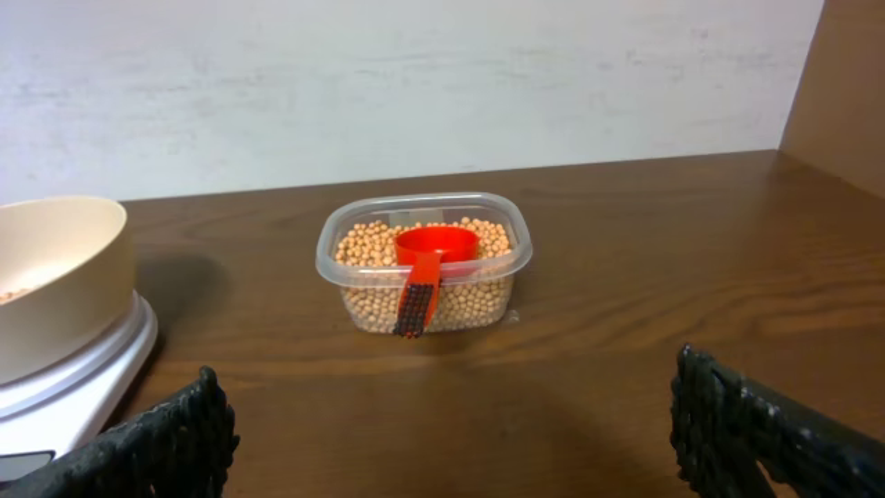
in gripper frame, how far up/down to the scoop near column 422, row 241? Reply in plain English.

The gripper's vertical error to the scoop near column 422, row 241, expressed in its own frame, is 7.4 cm down.

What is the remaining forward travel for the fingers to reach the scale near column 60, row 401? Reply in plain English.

14.2 cm forward.

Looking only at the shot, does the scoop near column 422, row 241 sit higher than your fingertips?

Yes.

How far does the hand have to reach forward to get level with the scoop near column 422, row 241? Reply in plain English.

Around 25.7 cm forward.

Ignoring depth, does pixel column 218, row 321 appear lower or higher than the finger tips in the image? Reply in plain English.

In the image, pixel column 218, row 321 appears higher than the finger tips.

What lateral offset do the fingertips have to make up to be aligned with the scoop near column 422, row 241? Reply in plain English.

Just about 1.4 cm left.

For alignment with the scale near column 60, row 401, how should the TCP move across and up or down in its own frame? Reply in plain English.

Move the gripper 24.1 cm left and 13.6 cm down.

